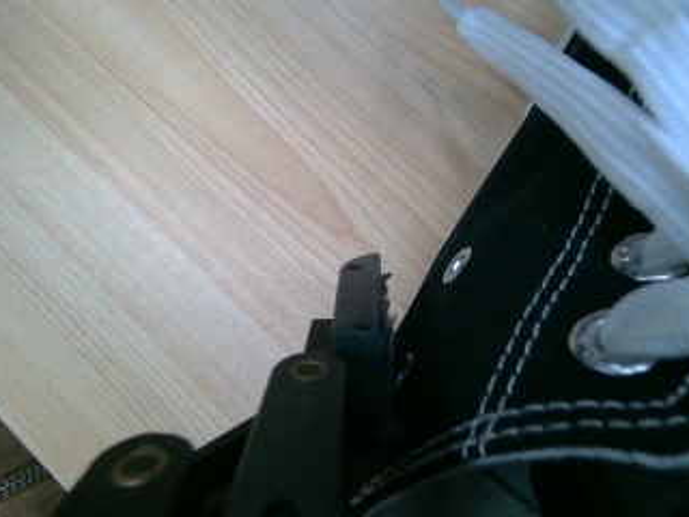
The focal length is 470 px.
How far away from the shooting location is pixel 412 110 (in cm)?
13.4

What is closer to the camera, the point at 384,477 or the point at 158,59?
the point at 384,477

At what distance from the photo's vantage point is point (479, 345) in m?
0.064

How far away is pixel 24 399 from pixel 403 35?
0.166 meters

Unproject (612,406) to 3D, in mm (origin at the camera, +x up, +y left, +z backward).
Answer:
(-17, -30, -51)

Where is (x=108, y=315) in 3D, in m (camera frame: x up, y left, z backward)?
(-0.018, 0.074, -0.154)

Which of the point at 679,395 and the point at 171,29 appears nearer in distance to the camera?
the point at 679,395

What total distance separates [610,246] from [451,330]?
1.01 inches

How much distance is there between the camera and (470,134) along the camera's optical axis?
0.130 m

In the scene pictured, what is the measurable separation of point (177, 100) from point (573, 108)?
12.3 centimetres

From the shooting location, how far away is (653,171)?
0.058 meters

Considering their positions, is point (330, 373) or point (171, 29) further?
point (171, 29)

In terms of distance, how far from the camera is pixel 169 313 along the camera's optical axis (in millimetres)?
149

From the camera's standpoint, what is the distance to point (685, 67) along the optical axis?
0.190ft

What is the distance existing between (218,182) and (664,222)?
12.1 cm

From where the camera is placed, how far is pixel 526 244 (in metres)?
0.068

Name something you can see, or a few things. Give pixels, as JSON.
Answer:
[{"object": "laces", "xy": [679, 162]}]

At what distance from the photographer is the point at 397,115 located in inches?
5.33
